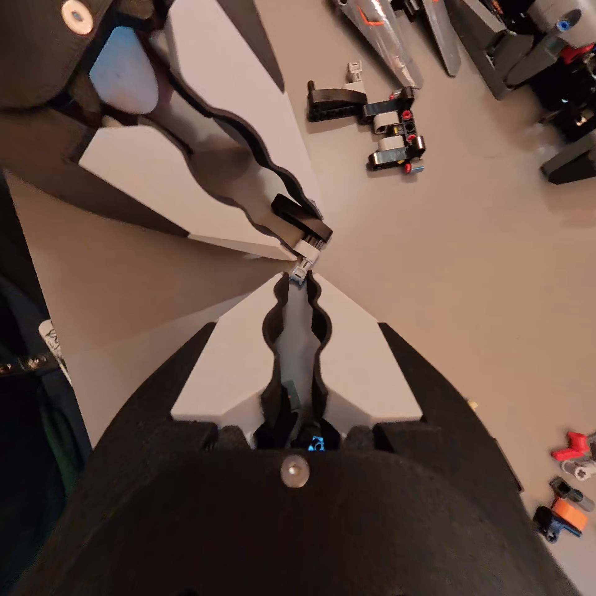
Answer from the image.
From where this photo was taken, how far away is point [218, 408], in cm? -> 6.4 cm
From where this photo was taken, how far away is point [329, 34], in cm? -> 17.1 cm
From where this photo was taken, how far away is point [133, 449], in cm? -> 5.6 cm
From where this photo was taken, how far away is point [318, 402], in cm? -> 7.7 cm
From where this photo was taken, how far away is point [452, 146], in cm? -> 16.5 cm
From where this photo was taken, how far away is point [392, 64], in cm? -> 16.1 cm
What's the range from the camera to point [556, 43], in cm? -> 13.7 cm
In three-dimensional space, how far apart are point [392, 64] and point [318, 402], in cm? -> 20.8 cm
